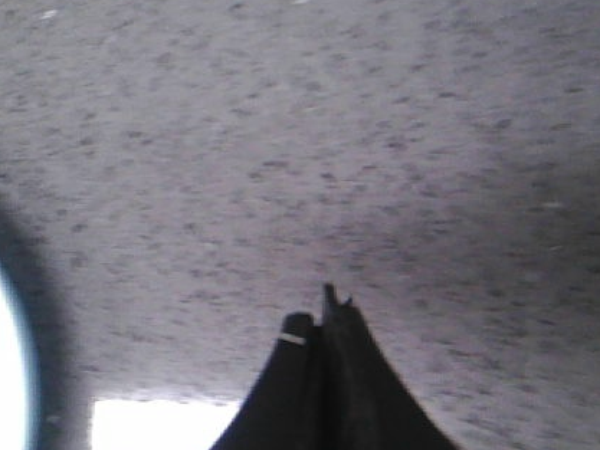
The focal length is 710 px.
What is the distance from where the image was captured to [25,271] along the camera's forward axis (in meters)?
0.273

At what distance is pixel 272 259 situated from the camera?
0.829ft

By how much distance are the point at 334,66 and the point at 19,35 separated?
0.420 ft

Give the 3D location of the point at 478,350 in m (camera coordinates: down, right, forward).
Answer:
(0.041, 0.059, 0.236)

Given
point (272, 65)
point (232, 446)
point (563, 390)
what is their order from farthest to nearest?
point (272, 65)
point (563, 390)
point (232, 446)

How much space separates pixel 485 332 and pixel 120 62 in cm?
16.6

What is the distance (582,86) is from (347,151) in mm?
82

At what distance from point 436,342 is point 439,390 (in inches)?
0.60

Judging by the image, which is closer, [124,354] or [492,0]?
[492,0]

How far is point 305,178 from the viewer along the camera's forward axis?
0.252m

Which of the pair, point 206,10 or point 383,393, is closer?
point 383,393

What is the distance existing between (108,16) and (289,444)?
0.764ft

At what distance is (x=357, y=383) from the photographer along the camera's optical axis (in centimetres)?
9.0

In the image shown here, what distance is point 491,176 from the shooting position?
238mm

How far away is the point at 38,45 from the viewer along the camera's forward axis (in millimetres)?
278

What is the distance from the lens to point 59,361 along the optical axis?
26.8cm

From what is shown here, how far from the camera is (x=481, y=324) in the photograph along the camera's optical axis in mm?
236

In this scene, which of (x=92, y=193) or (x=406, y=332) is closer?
(x=406, y=332)

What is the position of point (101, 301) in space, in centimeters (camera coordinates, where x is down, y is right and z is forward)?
(2.8, -7.3, 26.5)

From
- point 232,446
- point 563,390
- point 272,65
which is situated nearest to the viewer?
point 232,446

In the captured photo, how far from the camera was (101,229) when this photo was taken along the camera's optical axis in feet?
0.877

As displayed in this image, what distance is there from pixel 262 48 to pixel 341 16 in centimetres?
3.1

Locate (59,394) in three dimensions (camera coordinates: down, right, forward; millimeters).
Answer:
(61, -87, 267)
